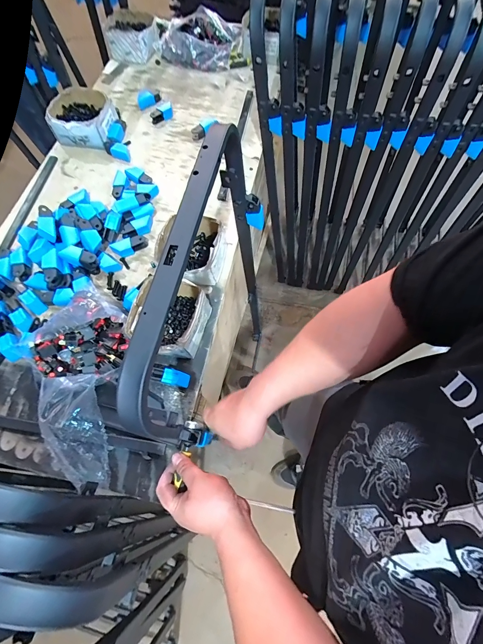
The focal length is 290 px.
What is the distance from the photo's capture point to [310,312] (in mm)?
1500

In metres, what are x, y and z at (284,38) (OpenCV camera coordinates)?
(0.104, -0.691, 0.717)

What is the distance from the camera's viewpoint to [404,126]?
75.3 cm

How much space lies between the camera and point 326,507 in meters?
0.300

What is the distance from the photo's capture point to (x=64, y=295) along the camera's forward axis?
0.682 metres

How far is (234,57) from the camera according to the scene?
1.219m

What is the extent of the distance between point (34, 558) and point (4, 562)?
23mm

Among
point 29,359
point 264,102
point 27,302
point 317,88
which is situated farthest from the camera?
point 264,102

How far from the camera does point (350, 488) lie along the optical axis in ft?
0.939

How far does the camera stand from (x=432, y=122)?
722 mm

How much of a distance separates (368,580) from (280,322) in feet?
4.312

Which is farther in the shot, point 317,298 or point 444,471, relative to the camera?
point 317,298

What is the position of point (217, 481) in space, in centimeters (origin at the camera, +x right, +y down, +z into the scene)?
(-3.3, 21.7, 40.0)

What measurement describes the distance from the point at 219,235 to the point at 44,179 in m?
0.629

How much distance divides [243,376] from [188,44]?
54.04 inches

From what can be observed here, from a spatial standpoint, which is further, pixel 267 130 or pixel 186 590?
pixel 186 590

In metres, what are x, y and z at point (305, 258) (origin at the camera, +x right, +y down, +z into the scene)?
(0.336, -0.334, 1.549)

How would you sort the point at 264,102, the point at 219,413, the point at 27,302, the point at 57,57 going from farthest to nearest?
the point at 57,57 > the point at 264,102 > the point at 27,302 > the point at 219,413

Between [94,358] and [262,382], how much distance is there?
0.375 metres

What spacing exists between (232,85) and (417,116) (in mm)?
714

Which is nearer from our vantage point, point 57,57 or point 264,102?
point 264,102

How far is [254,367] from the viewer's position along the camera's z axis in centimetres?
138.1

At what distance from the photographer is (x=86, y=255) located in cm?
68.4
